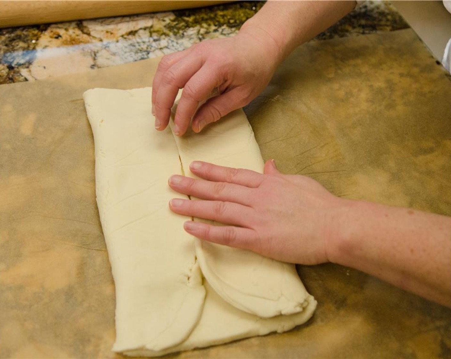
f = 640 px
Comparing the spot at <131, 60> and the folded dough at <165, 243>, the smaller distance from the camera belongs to the folded dough at <165, 243>.
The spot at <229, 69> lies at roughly 715mm from the camera.
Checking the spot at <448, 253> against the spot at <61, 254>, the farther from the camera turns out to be the spot at <61, 254>.
